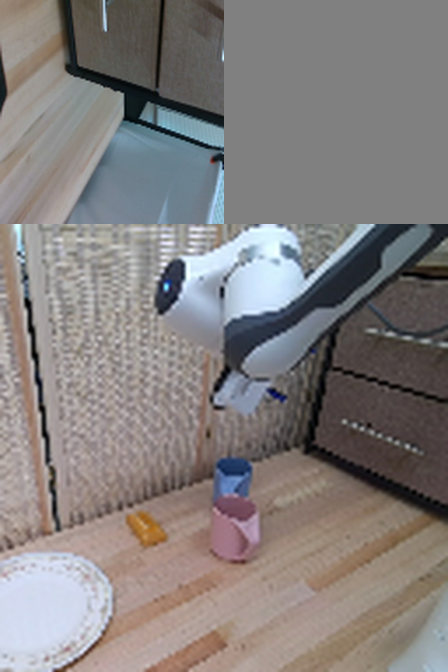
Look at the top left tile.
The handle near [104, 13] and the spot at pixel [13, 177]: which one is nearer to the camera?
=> handle near [104, 13]
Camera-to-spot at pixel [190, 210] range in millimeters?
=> 660
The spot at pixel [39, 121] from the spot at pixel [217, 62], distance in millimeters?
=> 379
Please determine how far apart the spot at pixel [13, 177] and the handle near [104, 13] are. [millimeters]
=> 317
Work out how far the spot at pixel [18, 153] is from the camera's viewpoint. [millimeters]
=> 465
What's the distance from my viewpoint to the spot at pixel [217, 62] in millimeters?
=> 339
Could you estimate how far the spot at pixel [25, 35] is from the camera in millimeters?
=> 432
